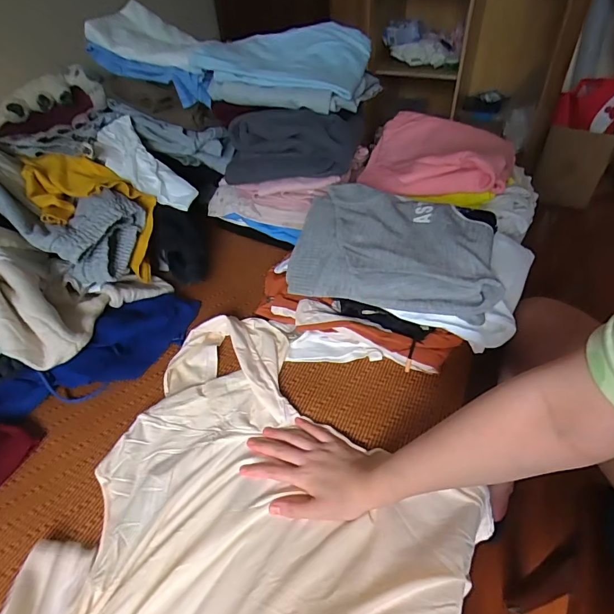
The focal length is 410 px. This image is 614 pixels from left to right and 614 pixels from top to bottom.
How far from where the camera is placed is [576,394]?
0.29m

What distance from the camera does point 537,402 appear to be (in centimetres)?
30.9

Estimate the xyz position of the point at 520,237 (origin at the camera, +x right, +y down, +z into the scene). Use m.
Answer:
(0.386, -0.127, 0.748)

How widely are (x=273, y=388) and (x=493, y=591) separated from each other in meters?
0.61

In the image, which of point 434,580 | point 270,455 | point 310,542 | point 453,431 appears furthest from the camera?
point 270,455

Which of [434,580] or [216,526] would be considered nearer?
[434,580]

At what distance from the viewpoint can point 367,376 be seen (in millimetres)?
630

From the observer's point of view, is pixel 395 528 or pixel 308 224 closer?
pixel 395 528

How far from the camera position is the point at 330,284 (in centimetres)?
55.4

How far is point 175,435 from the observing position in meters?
0.57

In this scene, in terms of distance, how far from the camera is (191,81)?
0.79m

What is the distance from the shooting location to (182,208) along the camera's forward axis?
0.78 m

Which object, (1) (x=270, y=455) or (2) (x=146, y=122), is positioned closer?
(1) (x=270, y=455)

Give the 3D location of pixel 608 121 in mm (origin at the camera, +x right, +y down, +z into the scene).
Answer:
(1178, -725, 1611)

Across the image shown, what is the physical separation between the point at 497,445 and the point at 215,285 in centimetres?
57.3

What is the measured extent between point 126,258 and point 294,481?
47.5 cm

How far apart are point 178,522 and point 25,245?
19.29 inches

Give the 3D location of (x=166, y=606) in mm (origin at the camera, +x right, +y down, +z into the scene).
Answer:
(-142, 302, 419)

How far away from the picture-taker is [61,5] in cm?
117.7

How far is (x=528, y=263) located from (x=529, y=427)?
1.294 ft

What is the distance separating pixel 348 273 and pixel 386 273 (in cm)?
4.8

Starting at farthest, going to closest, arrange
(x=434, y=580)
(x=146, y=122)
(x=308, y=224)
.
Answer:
(x=146, y=122) → (x=308, y=224) → (x=434, y=580)

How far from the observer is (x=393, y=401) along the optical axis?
1.957ft
